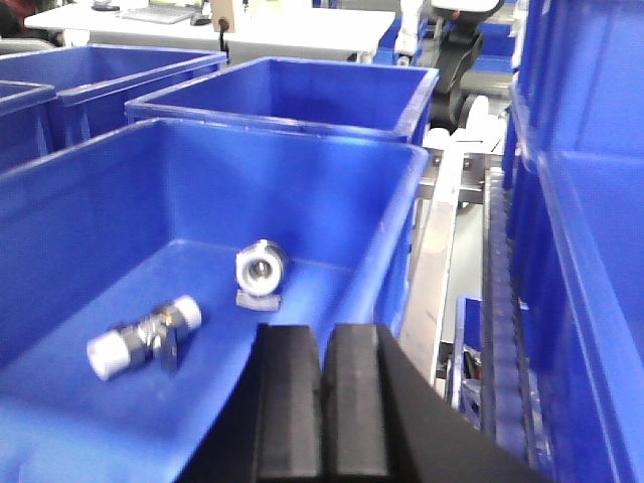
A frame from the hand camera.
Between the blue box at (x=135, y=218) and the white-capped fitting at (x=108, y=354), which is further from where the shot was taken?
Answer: the blue box
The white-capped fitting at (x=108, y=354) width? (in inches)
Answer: 1.3 inches
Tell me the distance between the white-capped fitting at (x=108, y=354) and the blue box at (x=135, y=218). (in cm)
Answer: 18.6 centimetres
